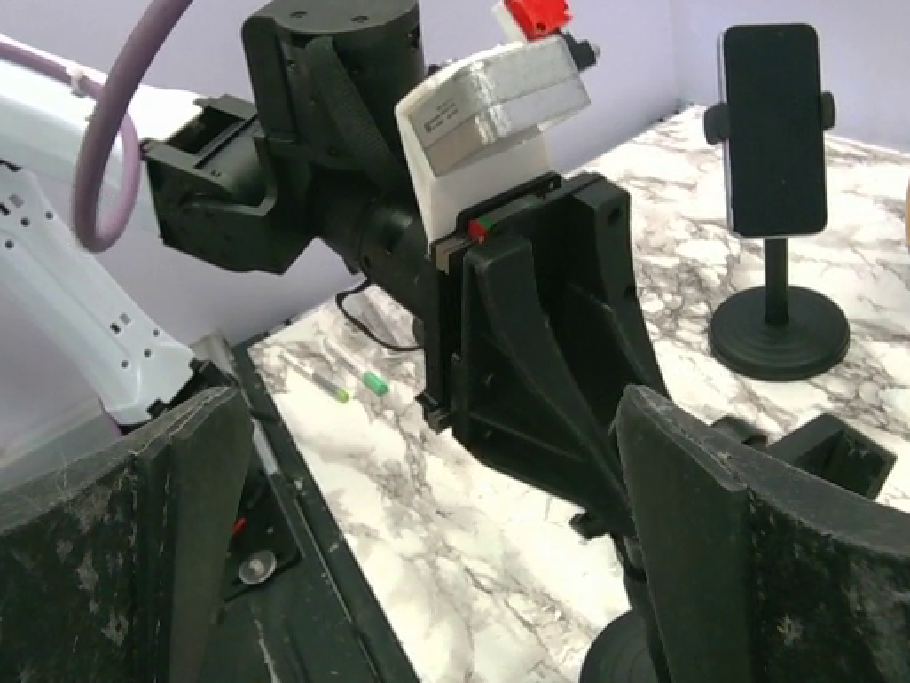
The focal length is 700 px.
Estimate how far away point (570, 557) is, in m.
0.495
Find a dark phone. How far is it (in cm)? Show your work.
Location: (772, 61)
Endpoints: (768, 26), (779, 236)
Span in the image = sqrt((779 - 768)^2 + (236 - 26)^2) = 210 px
Physical span ≈ 14.3 cm
Distance = focal length * physical span / span in the image = 700 * 14.3 / 210 = 47.7 cm
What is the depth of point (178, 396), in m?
0.527
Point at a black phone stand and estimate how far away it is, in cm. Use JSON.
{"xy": [776, 330], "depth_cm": 58.6}
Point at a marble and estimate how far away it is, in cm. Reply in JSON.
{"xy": [495, 600], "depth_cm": 48.6}
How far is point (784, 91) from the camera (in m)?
0.470
